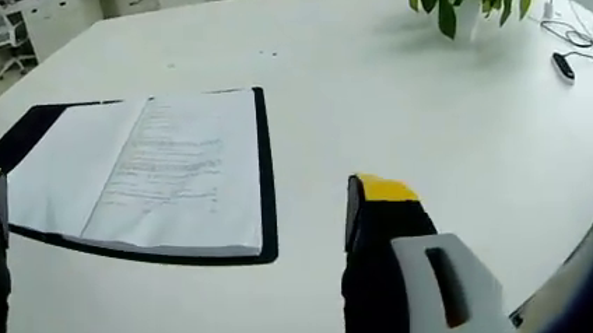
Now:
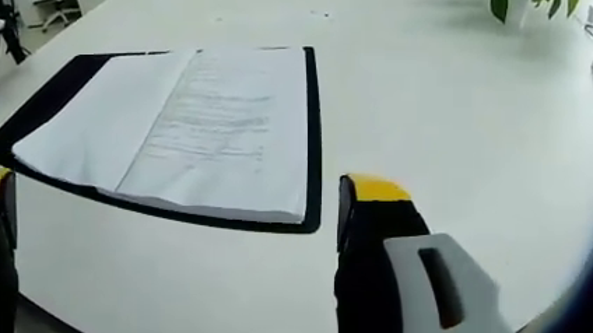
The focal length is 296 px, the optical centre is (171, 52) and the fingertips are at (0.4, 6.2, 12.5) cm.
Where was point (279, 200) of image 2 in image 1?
[235, 236]
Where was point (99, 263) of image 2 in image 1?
[71, 305]
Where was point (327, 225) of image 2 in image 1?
[286, 253]
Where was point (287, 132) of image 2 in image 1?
[239, 171]
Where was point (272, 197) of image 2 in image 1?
[228, 234]
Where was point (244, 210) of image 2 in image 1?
[202, 247]
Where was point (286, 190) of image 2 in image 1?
[241, 226]
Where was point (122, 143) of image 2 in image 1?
[82, 191]
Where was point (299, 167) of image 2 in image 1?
[253, 203]
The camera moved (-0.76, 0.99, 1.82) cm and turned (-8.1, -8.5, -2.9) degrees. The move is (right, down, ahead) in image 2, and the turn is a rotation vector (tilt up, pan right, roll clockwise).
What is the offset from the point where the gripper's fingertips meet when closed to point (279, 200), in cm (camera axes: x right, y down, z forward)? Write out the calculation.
Same point in image 1: (235, 236)
Lens distortion: too large to triangulate
Depth ≈ 22.1 cm
Right of the camera ≈ 9.4 cm
Down from the camera ≈ 12.8 cm
Offset = (right, down, depth) - fingertips = (9.4, 12.8, 22.1) - (0.4, 6.2, 12.5) = (9.0, 6.6, 9.6) cm
If I closed now, would that point be between the fingertips? no
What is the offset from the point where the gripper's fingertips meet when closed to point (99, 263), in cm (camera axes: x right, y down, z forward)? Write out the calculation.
Same point in image 1: (71, 305)
Lens distortion: too large to triangulate
Depth ≈ 21.3 cm
Right of the camera ≈ -6.5 cm
Down from the camera ≈ 19.2 cm
Offset = (right, down, depth) - fingertips = (-6.5, 19.2, 21.3) - (0.4, 6.2, 12.5) = (-6.9, 13.0, 8.8) cm
If I closed now, would that point be between the fingertips? no
